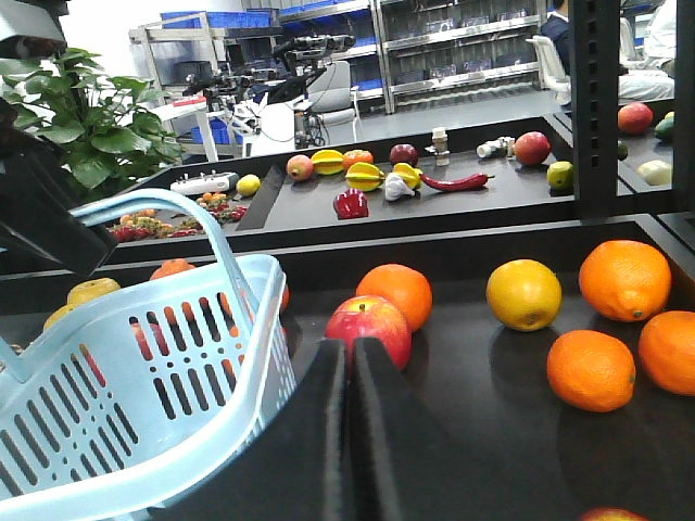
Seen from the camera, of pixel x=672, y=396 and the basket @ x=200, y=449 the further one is pixel x=672, y=396.
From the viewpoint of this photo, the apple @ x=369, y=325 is 58.3 cm away.
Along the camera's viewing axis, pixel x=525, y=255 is 78.3 cm out.
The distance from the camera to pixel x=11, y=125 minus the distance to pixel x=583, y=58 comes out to -35.9 cm.
